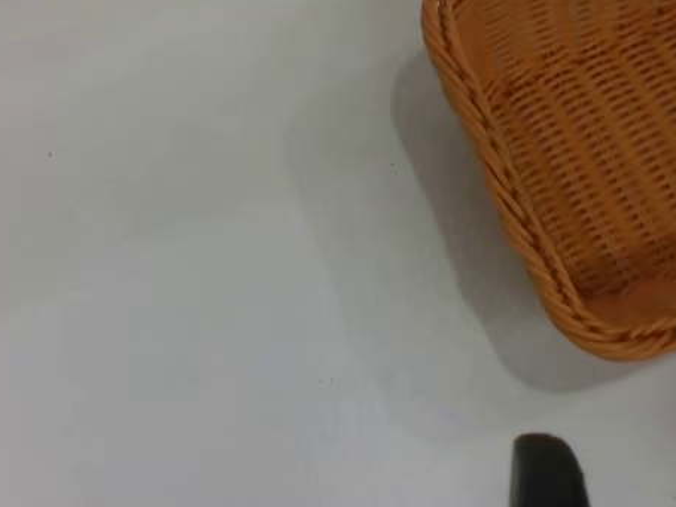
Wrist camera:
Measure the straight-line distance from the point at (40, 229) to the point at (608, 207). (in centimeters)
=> The point at (608, 207) lies at a distance from the point at (40, 229) of about 28.9cm.
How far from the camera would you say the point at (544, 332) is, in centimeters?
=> The point at (544, 332) is at a depth of 46.2cm.
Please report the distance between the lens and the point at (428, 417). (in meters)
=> In this image, the depth of the point at (428, 417) is roughly 0.448m.
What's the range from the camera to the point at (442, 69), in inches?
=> In this image, the depth of the point at (442, 69) is roughly 15.9in.
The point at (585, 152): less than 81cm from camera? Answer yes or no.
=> yes
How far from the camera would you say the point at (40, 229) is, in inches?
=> Relative to the camera, the point at (40, 229) sits at a depth of 18.6in.
